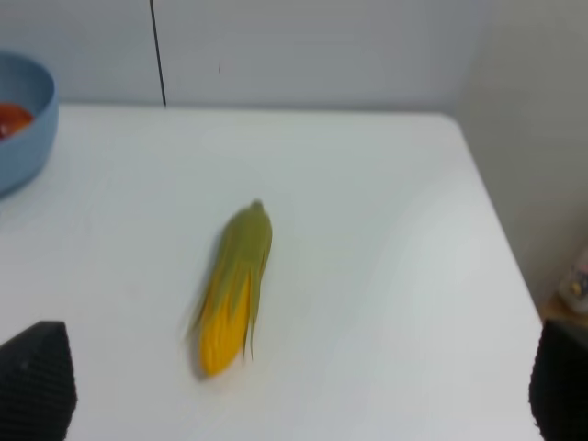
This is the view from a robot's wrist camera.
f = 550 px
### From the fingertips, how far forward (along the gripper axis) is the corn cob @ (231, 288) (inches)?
12.9 in forward.

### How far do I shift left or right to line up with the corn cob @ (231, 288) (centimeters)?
Probably 5.6 cm to the left.

